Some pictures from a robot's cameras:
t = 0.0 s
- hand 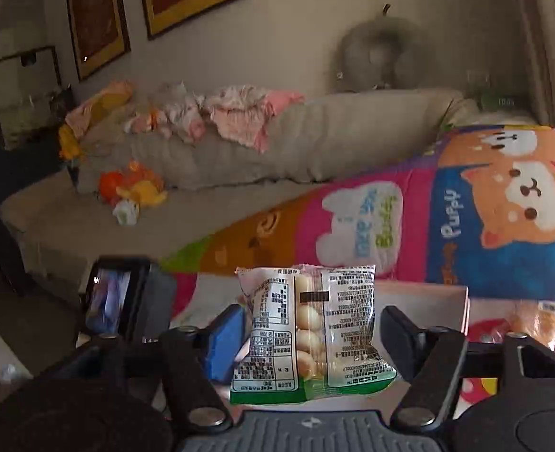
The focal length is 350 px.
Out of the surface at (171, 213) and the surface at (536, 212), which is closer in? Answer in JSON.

{"answer": "surface at (536, 212)"}

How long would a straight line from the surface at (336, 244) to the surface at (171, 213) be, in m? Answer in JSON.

{"answer_m": 0.921}

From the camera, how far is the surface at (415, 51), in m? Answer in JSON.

{"answer_m": 0.999}

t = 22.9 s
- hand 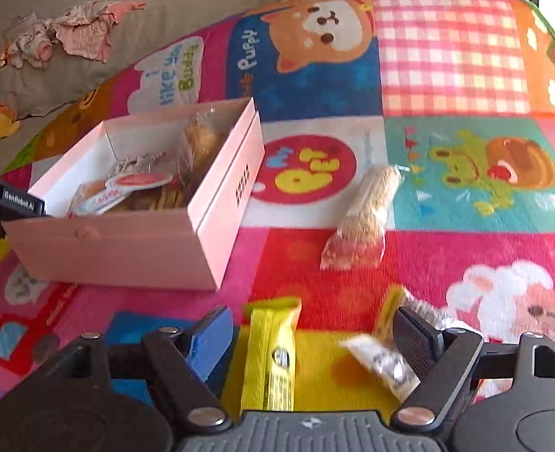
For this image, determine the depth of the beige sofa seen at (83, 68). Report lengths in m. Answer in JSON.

{"answer_m": 1.115}

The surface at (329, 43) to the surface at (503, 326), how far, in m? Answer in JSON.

{"answer_m": 0.375}

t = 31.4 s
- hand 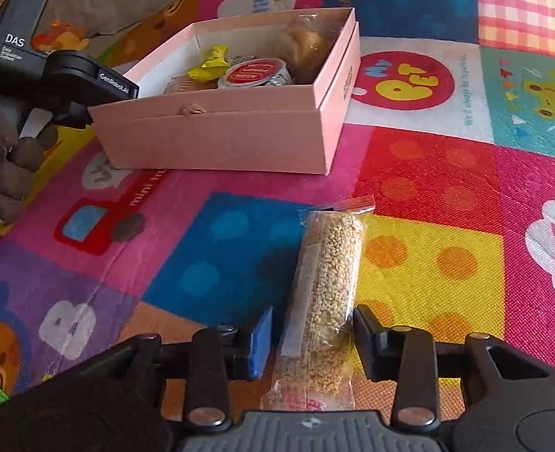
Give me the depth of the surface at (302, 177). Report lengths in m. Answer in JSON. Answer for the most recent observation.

{"answer_m": 0.248}

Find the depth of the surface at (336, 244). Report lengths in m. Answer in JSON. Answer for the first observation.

{"answer_m": 0.503}

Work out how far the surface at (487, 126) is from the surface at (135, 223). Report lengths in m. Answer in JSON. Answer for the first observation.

{"answer_m": 1.201}

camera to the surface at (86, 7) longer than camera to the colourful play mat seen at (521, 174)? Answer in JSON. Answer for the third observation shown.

{"answer": true}

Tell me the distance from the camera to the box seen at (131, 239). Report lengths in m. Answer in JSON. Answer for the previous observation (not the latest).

{"answer_m": 0.223}

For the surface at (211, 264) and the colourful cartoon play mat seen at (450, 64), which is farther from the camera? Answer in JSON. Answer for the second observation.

{"answer": "colourful cartoon play mat seen at (450, 64)"}

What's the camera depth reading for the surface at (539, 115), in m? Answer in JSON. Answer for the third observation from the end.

{"answer_m": 0.643}

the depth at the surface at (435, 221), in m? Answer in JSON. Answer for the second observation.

{"answer_m": 0.265}

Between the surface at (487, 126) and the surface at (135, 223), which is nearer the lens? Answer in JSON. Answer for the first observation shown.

{"answer": "surface at (487, 126)"}

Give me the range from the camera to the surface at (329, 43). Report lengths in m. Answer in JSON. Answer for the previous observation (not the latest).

{"answer_m": 0.404}

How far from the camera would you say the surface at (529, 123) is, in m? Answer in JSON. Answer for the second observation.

{"answer_m": 0.340}

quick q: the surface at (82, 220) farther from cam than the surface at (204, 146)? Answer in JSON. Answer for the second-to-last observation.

{"answer": false}

